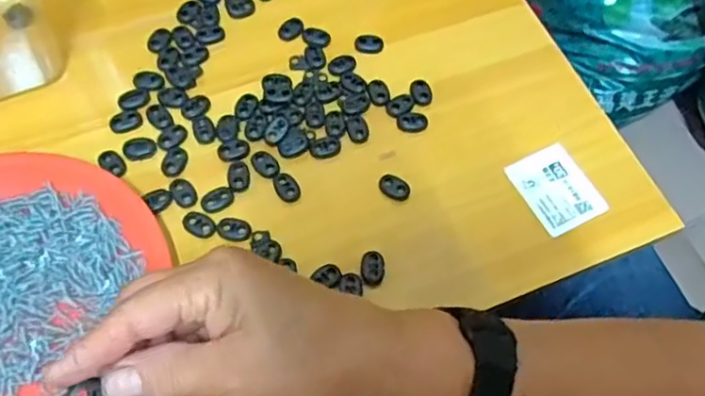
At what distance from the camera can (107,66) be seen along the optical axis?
46.5 centimetres

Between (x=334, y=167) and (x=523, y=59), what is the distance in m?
0.17

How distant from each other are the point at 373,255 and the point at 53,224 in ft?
0.66

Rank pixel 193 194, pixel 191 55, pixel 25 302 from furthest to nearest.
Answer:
pixel 191 55 > pixel 193 194 > pixel 25 302

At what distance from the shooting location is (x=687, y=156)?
107.8 cm

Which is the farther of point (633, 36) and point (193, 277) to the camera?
point (633, 36)

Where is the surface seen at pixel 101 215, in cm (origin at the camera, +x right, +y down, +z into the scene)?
(-15.6, 1.1, 39.7)

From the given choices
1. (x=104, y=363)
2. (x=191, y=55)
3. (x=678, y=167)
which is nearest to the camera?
(x=104, y=363)

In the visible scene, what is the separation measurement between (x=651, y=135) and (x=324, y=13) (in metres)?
0.81

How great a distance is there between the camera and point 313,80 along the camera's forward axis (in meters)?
0.47

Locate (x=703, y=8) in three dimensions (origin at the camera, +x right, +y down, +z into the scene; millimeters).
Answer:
(491, -266, 894)

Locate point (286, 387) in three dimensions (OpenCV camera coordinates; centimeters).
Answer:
(-2.6, 7.5, 25.4)

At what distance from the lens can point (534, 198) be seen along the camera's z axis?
43.8 cm

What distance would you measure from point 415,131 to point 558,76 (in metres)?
0.12

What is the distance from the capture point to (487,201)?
1.428 feet

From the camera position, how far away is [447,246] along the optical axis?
16.18 inches

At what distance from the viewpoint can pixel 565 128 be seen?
46.5 centimetres

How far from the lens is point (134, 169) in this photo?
42.6 centimetres

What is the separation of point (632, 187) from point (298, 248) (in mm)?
237

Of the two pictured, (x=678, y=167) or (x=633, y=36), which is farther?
(x=678, y=167)

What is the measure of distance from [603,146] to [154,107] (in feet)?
1.06

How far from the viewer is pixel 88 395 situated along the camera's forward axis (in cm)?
26.7

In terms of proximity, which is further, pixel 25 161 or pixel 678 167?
pixel 678 167
